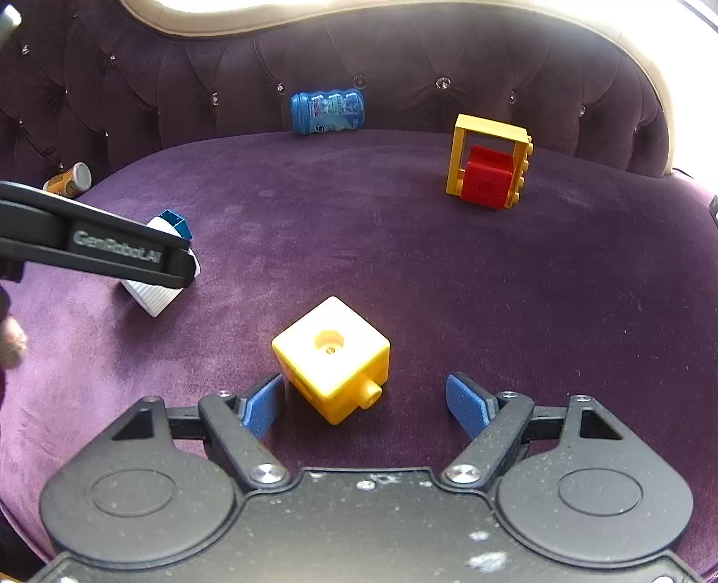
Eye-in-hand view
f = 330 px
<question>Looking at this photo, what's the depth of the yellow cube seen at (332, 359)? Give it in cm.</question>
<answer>12.9 cm</answer>
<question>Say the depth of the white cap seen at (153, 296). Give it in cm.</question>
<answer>17.6 cm</answer>
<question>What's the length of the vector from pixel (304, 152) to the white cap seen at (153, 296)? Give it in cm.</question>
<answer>21.3 cm</answer>
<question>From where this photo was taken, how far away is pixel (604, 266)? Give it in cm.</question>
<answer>20.8 cm</answer>
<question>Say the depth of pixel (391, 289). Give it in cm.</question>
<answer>19.8 cm</answer>
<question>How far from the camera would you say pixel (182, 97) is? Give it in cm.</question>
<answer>34.7 cm</answer>
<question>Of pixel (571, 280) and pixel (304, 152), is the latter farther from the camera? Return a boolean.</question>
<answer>true</answer>
